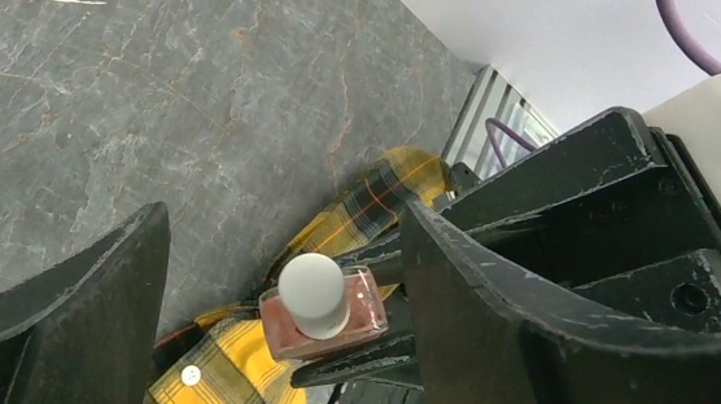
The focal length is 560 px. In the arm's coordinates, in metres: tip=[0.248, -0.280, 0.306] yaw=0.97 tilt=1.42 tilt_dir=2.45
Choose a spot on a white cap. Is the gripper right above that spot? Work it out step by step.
White cap: at (313, 277)
Spot straight below the gripper: (70, 362)
Gap right in the picture ≈ 0.007 m
Gap up in the picture ≈ -0.017 m (measured parallel to the ground, though from here the point appears above the landing spot)
Picture right, in the arm's axes = (cos(yaw), sin(yaw)) = (cos(0.97), sin(0.97)) = (0.565, 0.825)
Picture up, in the arm's axes = (-sin(yaw), cos(yaw)) = (-0.825, 0.565)
Move = gap right × picture right + gap up × picture up = 0.007 × (0.565, 0.825) + (-0.017) × (-0.825, 0.565) = (0.018, -0.004) m
Goal = tip + move = (0.248, -0.280) + (0.018, -0.004) = (0.266, -0.284) m
Distance to move = √(0.018² + (-0.004)²) = 0.018 m
Lined up (within 0.02 m)? 0.018 < 0.02, so yes
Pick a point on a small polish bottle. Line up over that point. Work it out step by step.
Small polish bottle: at (323, 314)
Spot straight below the gripper: (70, 362)
Gap right in the picture ≈ 0.013 m
Gap up in the picture ≈ -0.024 m (measured parallel to the ground, though from here the point appears above the landing spot)
Picture right, in the arm's axes = (cos(yaw), sin(yaw)) = (cos(0.97), sin(0.97)) = (0.565, 0.825)
Picture up, in the arm's axes = (-sin(yaw), cos(yaw)) = (-0.825, 0.565)
Move = gap right × picture right + gap up × picture up = 0.013 × (0.565, 0.825) + (-0.024) × (-0.825, 0.565) = (0.027, -0.003) m
Goal = tip + move = (0.248, -0.280) + (0.027, -0.003) = (0.275, -0.283) m
Distance to move = √(0.027² + (-0.003)²) = 0.027 m
Already lined up (within 0.02 m)? 0.027 ≥ 0.02, so no
